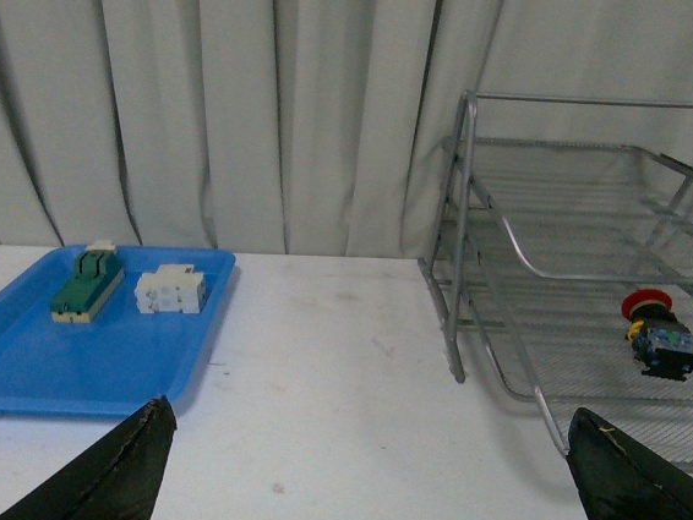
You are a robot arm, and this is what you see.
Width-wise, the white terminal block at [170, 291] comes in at 8 centimetres.
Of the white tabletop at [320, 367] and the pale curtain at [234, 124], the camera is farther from the pale curtain.
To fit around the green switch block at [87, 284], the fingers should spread 6 centimetres.
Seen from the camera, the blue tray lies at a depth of 51 centimetres.
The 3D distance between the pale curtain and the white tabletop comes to 33 centimetres.
